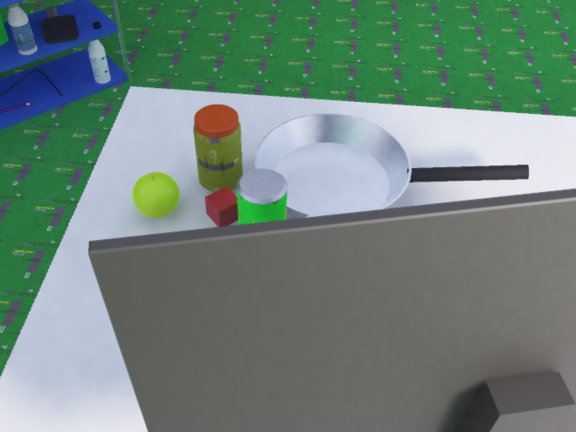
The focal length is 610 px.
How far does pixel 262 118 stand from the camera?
1.083m

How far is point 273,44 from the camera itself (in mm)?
2411

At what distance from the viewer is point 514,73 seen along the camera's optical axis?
2.308 m

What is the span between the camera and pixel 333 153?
3.343 ft

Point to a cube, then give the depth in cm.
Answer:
(222,207), 88.0 cm

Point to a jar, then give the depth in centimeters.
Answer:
(218,147), 87.9 centimeters

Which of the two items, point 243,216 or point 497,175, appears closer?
point 243,216

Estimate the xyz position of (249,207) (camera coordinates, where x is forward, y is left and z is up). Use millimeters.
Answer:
(786, 49, 12)

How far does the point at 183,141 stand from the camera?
40.76 inches

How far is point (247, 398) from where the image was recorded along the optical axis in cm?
40.0

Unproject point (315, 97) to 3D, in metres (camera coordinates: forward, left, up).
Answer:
(2.179, -0.096, 0.422)

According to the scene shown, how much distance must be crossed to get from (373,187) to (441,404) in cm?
54.1

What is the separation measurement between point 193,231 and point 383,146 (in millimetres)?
754

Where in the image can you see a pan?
(352, 165)

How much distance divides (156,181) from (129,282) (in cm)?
60.0

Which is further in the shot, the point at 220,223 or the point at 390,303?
the point at 220,223

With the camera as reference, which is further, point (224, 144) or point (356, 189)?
point (356, 189)

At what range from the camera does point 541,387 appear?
43.7cm

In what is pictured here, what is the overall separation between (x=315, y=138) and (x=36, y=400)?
584 mm

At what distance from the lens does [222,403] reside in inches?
15.74
